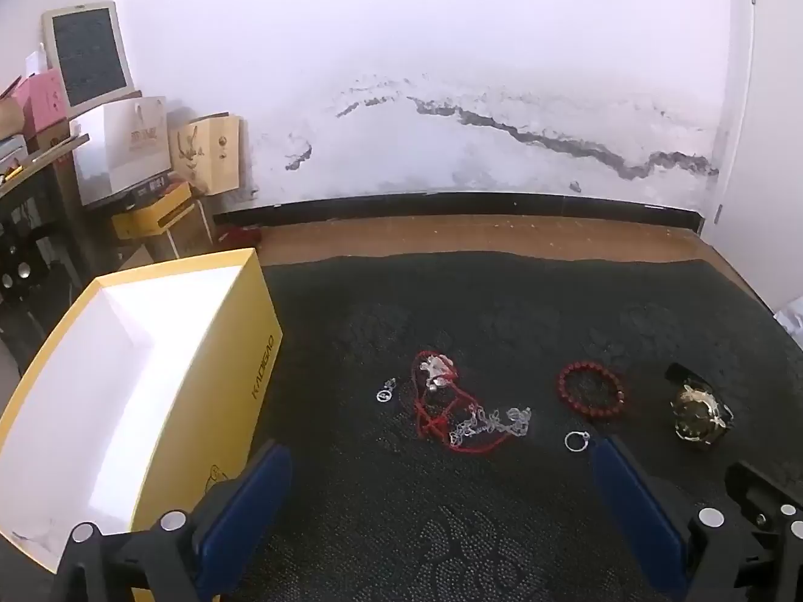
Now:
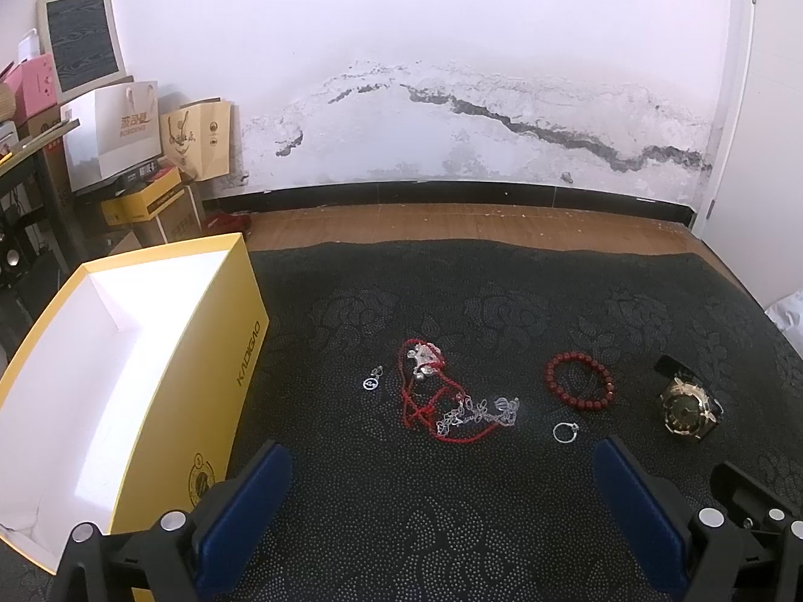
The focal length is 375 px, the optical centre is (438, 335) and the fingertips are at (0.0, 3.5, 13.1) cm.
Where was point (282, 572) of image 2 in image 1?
[298, 581]
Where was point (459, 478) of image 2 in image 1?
[472, 487]
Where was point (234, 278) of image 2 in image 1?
[247, 293]
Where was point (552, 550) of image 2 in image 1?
[565, 558]
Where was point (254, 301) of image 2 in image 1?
[267, 316]
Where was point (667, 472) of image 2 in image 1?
[678, 478]
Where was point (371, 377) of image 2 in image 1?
[384, 389]
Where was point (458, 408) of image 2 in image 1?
[471, 419]
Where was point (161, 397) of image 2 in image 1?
[177, 412]
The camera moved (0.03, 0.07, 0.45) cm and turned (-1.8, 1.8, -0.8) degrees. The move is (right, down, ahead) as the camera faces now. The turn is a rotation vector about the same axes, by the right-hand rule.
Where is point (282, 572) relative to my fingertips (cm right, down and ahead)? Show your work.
Match in image 1: (298, 581)
Lens distortion: too large to triangulate
Estimated depth ~ 19.6 cm
Right of the camera ~ -10.3 cm
Down from the camera ~ 15.7 cm
Offset = (right, down, depth) - fingertips = (-10.3, 15.7, 19.6) - (0.0, 3.5, 13.1) = (-10.3, 12.2, 6.5) cm
Between the fingers? no
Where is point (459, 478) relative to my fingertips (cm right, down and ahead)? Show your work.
Match in image 1: (472, 487)
Lens distortion: small
Without the rotation = (472, 487) rotated by (1.8, -1.8, 0.8) degrees = (458, 473)
Shift in y = 473 - 478 = -5 px, too small to triangulate
Estimated depth ~ 25.6 cm
Right of the camera ~ 1.6 cm
Down from the camera ~ 10.3 cm
Offset = (right, down, depth) - fingertips = (1.6, 10.3, 25.6) - (0.0, 3.5, 13.1) = (1.6, 6.8, 12.5) cm
Between the fingers? no
